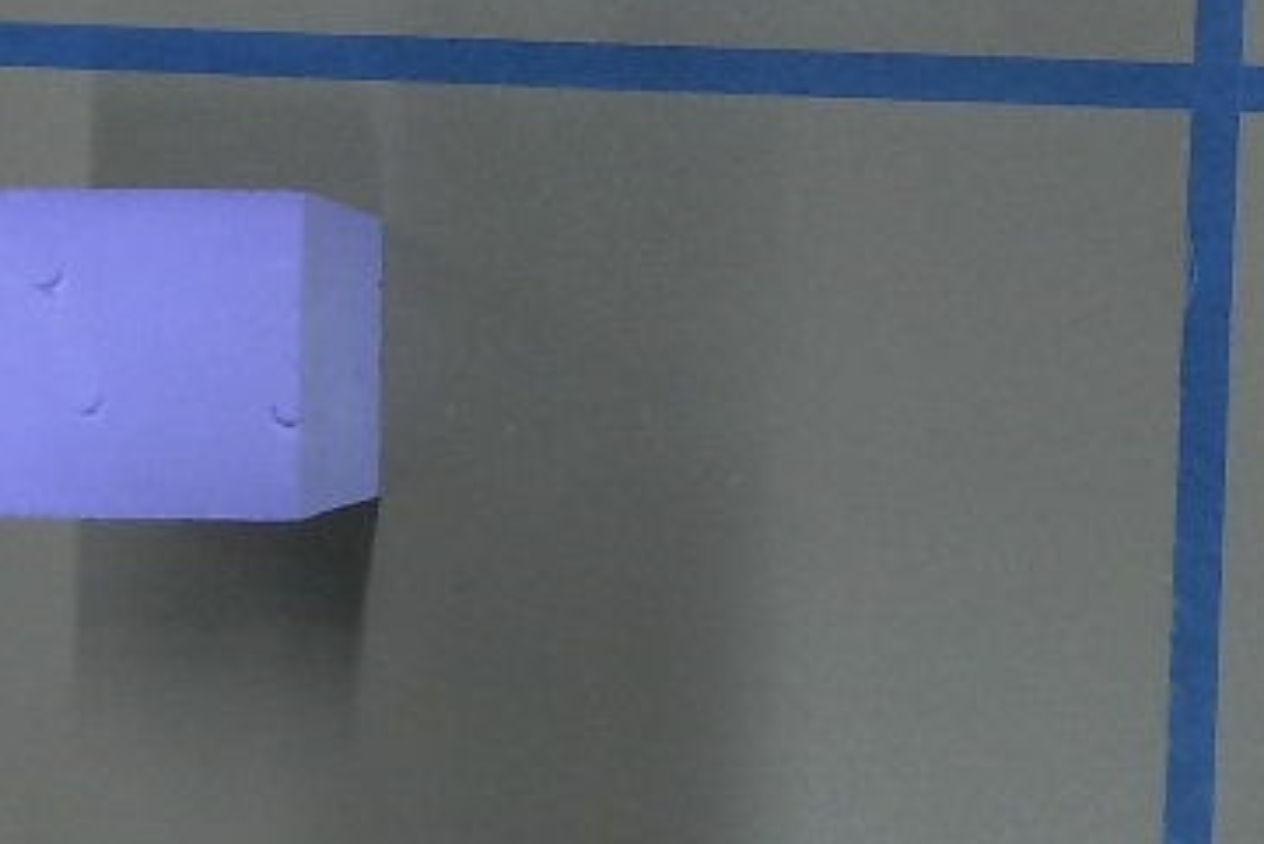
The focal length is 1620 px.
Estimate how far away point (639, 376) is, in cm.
35.1
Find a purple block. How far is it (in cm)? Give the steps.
Location: (173, 341)
Edges: (174, 515), (179, 189)
Span in pixels = √((179 - 174)² + (515 - 189)²) = 326 px
Real span ≈ 6.0 cm
Depth = focal length · real span / span in pixels = 1620 · 6.0 / 326 = 29.8 cm
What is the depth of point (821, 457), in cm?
34.8
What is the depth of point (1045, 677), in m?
0.343
